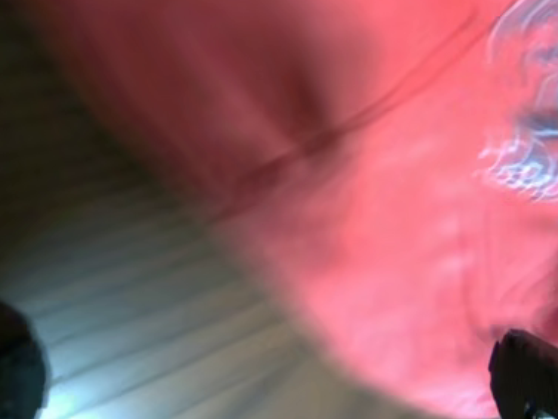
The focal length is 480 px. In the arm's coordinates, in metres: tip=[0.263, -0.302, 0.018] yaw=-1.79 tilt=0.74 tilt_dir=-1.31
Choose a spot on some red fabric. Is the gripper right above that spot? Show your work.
Red fabric: pixel (429, 96)
Where the gripper would land: (186, 312)
Gap right in the image ≈ 0.095 m
Gap up in the image ≈ 0.056 m
Image right, in the arm's axes = (cos(yaw), sin(yaw)) = (cos(-1.79), sin(-1.79)) = (-0.217, -0.976)
Image up, in the arm's axes = (-sin(yaw), cos(yaw)) = (0.976, -0.217)
Move = gap right · image right + gap up · image up = 0.095 · (-0.217, -0.976) + 0.056 · (0.976, -0.217) = (0.034, -0.105) m
Target = tip + move = (0.263, -0.302) + (0.034, -0.105) = (0.297, -0.407) m
Length of the move = √(0.034² + (-0.105)²) = 0.110 m
Lined up (within 0.02 m)? 0.110 ≥ 0.02, so no
